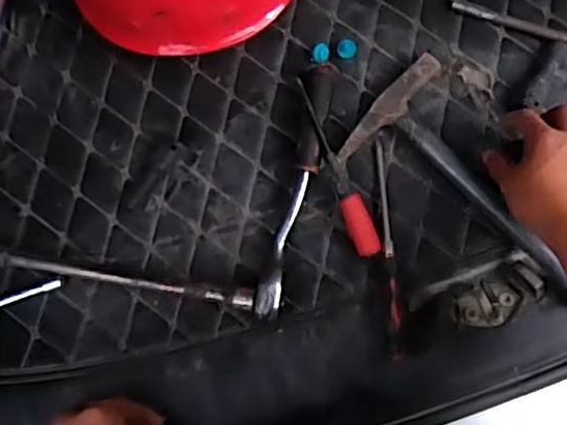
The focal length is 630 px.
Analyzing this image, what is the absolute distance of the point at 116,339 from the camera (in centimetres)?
60.2

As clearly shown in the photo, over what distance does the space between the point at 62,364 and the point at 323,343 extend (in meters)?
0.24

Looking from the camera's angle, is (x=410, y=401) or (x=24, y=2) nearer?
(x=410, y=401)

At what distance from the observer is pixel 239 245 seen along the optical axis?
0.61 meters

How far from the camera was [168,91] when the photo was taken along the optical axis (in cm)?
63.3

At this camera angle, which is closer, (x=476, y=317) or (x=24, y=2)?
(x=476, y=317)

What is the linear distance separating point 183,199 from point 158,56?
0.15 metres

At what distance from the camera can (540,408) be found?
31.53 inches

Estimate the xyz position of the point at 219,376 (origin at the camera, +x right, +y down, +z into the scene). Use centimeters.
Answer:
(-5.6, 14.8, 57.9)

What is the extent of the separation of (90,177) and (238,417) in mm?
268

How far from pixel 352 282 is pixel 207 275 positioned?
136 mm

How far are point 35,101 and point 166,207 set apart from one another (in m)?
0.17

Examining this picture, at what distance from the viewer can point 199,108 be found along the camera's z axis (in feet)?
2.06

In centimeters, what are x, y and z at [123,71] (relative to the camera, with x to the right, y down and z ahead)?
(-15.8, -14.0, 63.8)

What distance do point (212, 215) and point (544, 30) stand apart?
367 mm

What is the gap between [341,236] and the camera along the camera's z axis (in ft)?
1.97

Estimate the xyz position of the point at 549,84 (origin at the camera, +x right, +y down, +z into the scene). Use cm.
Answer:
(25.7, -12.3, 59.1)

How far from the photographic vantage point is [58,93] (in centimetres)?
63.9

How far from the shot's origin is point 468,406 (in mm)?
583

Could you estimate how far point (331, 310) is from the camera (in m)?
0.58
